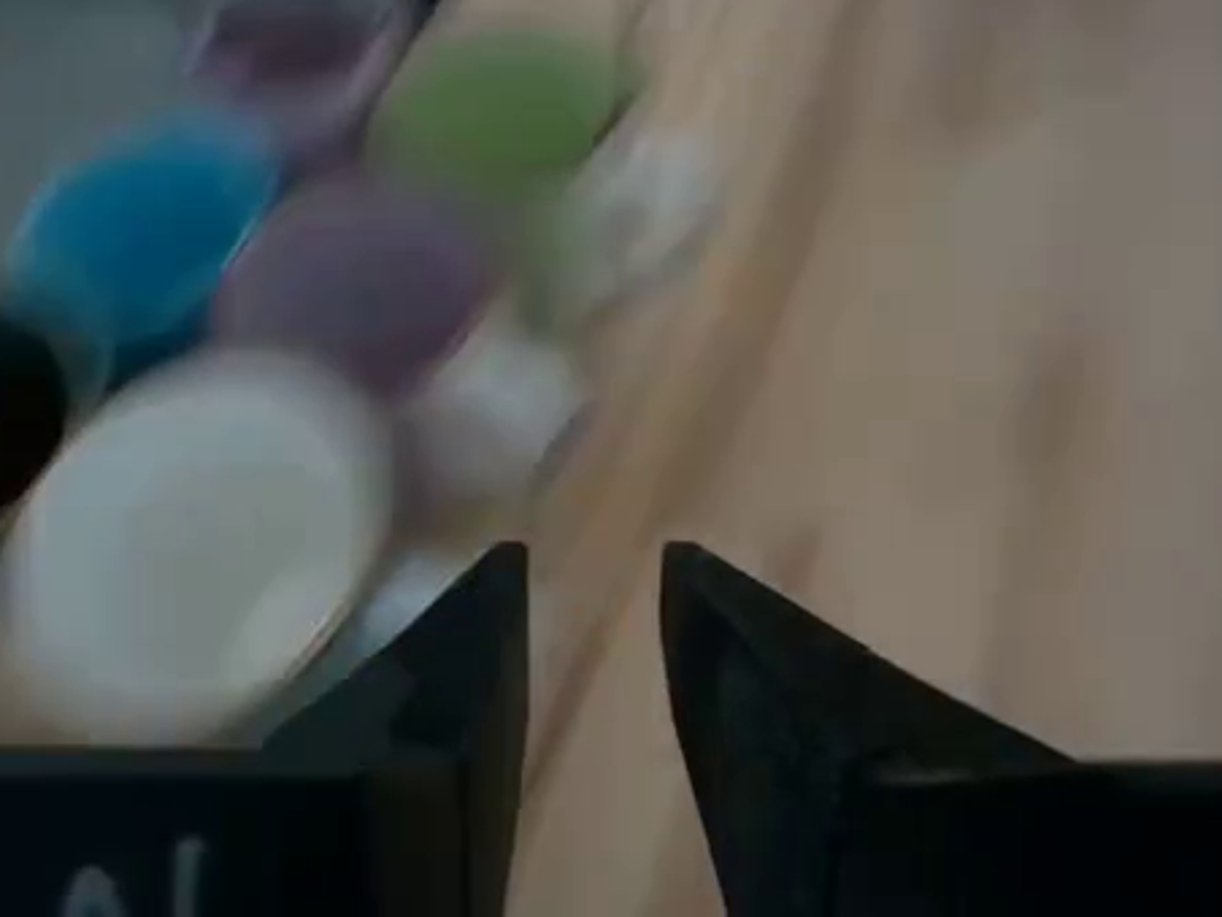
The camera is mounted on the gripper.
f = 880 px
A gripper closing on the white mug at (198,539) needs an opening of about 10.0 centimeters.
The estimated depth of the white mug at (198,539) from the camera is 20.1 centimeters.
